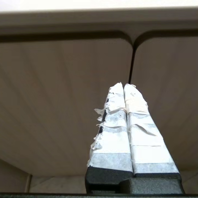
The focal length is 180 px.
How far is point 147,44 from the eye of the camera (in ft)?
0.68

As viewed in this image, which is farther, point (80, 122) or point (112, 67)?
point (80, 122)

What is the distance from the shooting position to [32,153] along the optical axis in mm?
542

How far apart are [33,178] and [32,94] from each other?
685 mm

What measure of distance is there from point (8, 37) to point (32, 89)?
0.300ft

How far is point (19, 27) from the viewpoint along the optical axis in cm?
18.9

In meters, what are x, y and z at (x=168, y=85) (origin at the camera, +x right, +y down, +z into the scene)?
(0.110, -0.021, 0.276)

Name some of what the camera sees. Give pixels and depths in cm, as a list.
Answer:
- cabinet (42,96): 29.0 cm

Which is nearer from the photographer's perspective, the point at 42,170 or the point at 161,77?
the point at 161,77

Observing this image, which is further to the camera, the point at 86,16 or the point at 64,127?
the point at 64,127

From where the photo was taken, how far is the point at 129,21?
18.1cm

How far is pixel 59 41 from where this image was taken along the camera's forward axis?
0.20 m

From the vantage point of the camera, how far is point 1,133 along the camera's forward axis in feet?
1.36

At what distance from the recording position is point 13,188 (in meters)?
0.72

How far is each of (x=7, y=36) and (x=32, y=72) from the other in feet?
0.18

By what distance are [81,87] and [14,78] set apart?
93mm

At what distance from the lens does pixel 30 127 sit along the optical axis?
1.282 ft

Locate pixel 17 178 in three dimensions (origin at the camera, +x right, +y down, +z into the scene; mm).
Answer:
(-331, 323, 734)
